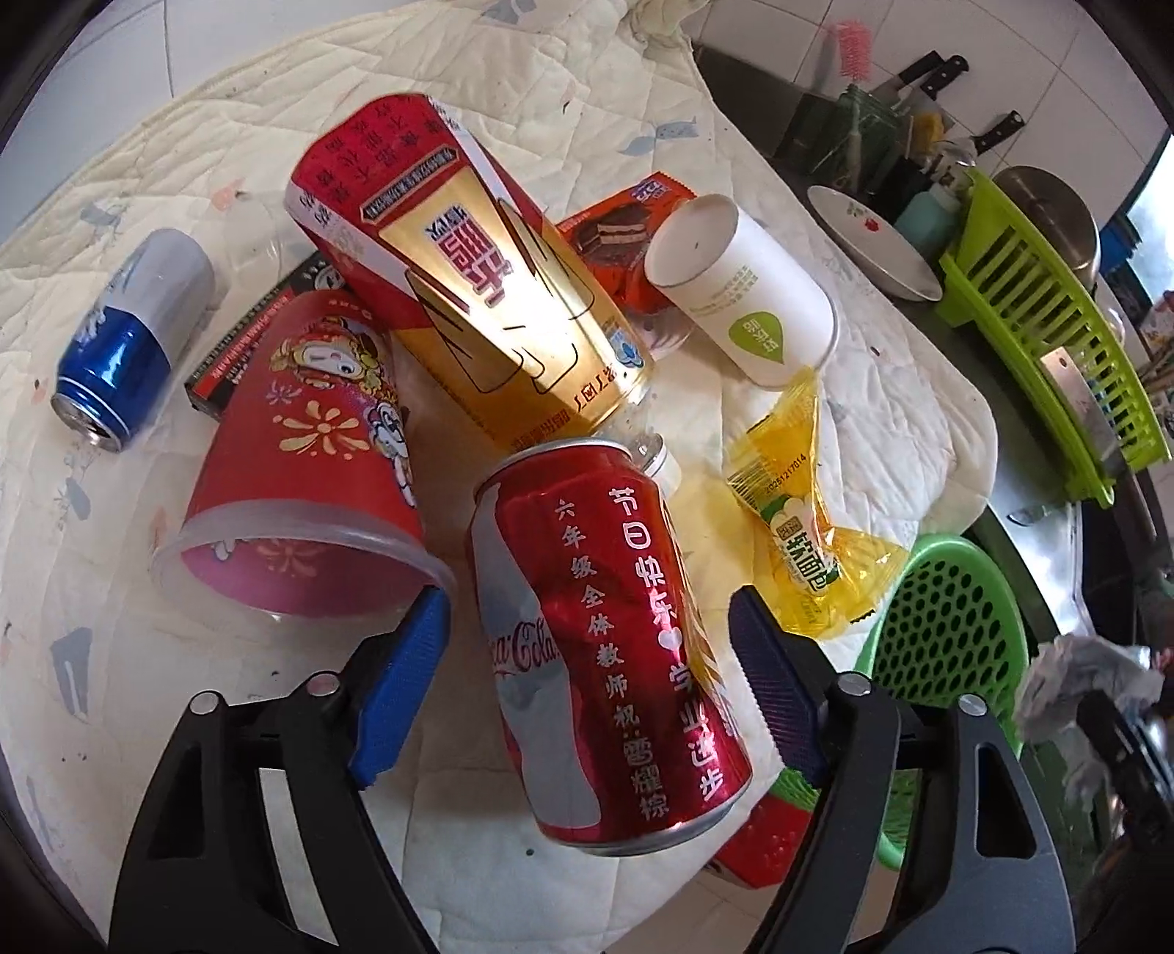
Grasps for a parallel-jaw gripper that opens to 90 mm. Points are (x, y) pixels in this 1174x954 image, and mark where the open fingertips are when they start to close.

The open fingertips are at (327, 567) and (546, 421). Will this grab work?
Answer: No

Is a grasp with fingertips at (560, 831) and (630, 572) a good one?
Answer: No

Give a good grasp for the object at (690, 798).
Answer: [[451, 686], [702, 615]]

